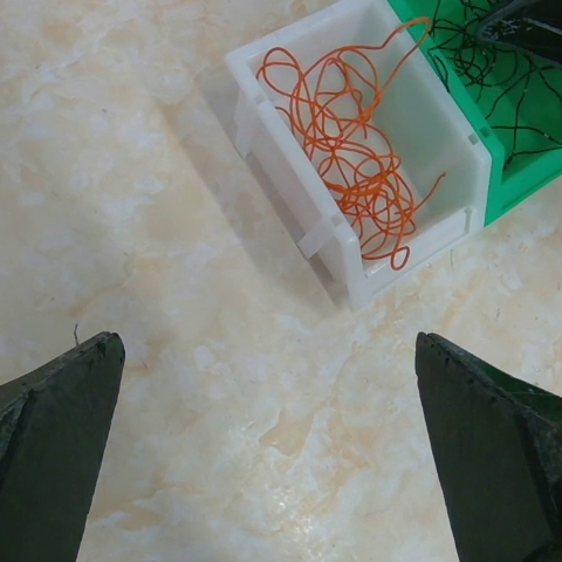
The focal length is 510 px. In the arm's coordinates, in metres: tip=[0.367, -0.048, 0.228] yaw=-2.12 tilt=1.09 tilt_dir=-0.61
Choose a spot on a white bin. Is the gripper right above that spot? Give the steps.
White bin: pixel (418, 116)
Spot straight below the gripper: (235, 372)
Gap right in the picture ~ 0.123 m
Gap up in the picture ~ 0.174 m
Picture right, in the arm's axes = (cos(yaw), sin(yaw)) = (cos(-2.12), sin(-2.12)) = (-0.522, -0.853)
Picture up, in the arm's axes = (-sin(yaw), cos(yaw)) = (0.853, -0.522)
Move = gap right * picture right + gap up * picture up = 0.123 * (-0.522, -0.853) + 0.174 * (0.853, -0.522) = (0.084, -0.196) m
New position = tip + move = (0.367, -0.048) + (0.084, -0.196) = (0.451, -0.244) m
Length of the move = sqrt(0.084**2 + (-0.196)**2) = 0.213 m
Lined up (within 0.02 m)? 0.213 >= 0.02, so no
